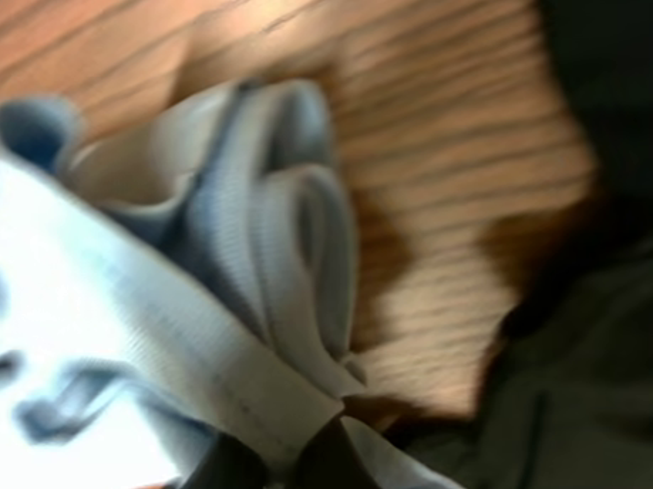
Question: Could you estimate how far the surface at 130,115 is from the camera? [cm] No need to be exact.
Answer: 13 cm

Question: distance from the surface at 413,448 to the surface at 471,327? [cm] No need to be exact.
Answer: 6 cm

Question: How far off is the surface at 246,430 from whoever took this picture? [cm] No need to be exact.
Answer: 7 cm

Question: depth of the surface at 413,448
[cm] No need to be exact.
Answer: 18 cm

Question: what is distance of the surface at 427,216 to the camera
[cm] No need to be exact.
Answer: 14 cm

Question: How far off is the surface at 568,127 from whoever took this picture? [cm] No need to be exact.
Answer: 13 cm

